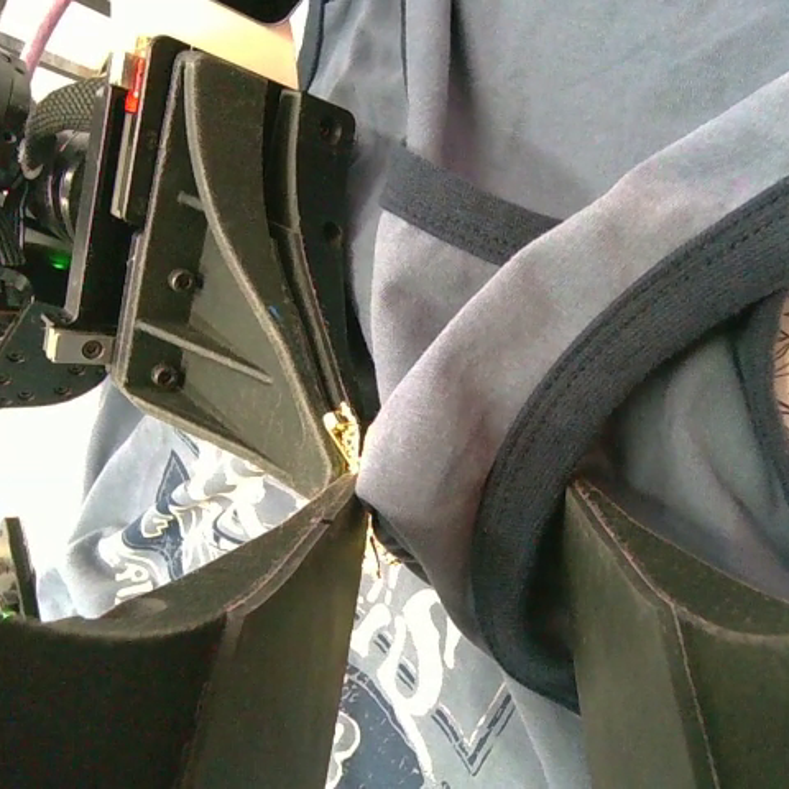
To line the gripper up with the clothing at pixel (484, 352), it needs to move 0.2 in to the right.
The lateral move that lines the hand up with the brooch at pixel (339, 431) is 1.2 in to the left.
In the gripper's forward direction, the gap from the tips to the clothing at pixel (484, 352) measures 0.5 in.
